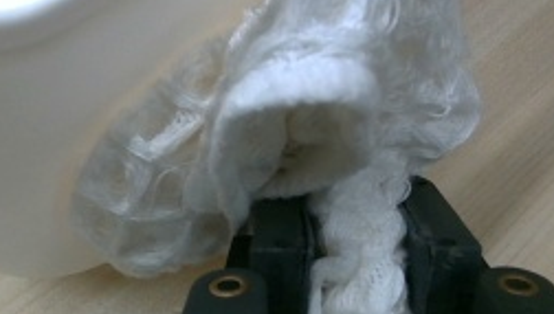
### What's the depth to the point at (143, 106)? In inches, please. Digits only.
3.5

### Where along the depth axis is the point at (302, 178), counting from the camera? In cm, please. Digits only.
9.0

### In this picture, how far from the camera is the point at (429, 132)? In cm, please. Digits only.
9.2

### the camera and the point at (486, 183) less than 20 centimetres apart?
yes

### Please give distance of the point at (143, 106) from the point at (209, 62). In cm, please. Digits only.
1.4

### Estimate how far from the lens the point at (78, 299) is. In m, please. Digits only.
0.136

